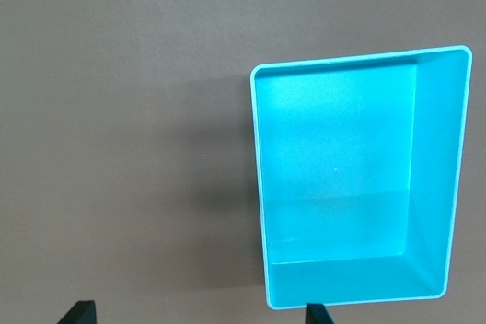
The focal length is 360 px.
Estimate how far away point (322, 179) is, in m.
0.531
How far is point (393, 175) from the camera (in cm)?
52.7
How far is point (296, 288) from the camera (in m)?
0.514
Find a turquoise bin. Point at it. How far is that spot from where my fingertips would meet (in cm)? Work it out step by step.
Where the fingertips would meet: at (204, 312), depth ≈ 16.4 cm
Turquoise bin: at (359, 134), depth ≈ 51.0 cm
Forward = object depth − fingertip depth = 51.0 − 16.4 = 34.6 cm
Right of the fingertips ≈ 20.0 cm
Down from the fingertips ≈ -12.9 cm
Distance = √(forward² + right² + down²) = √(34.6² + 20.0² + (-12.9)²) = 42.0 cm
